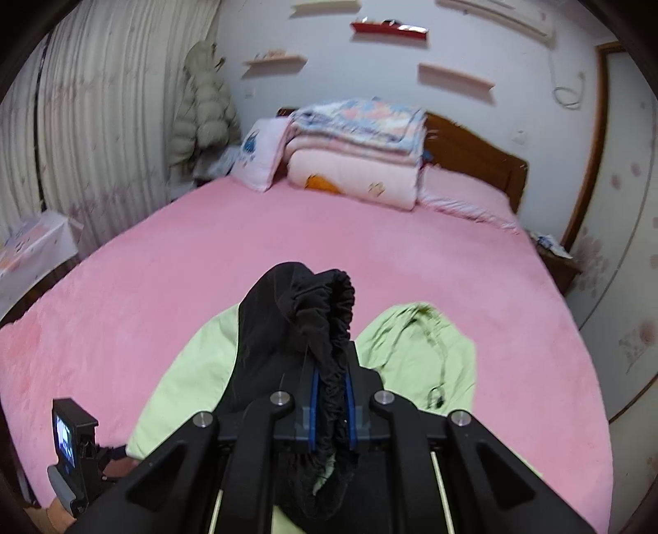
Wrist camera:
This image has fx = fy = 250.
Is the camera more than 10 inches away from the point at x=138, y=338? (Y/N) Y
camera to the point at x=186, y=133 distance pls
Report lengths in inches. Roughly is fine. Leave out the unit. 49
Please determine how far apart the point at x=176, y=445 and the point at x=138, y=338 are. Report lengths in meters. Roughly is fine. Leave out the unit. 0.49
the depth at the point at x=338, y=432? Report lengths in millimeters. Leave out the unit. 97
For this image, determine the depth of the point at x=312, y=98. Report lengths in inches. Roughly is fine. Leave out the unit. 58
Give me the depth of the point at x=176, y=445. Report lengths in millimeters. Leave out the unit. 52
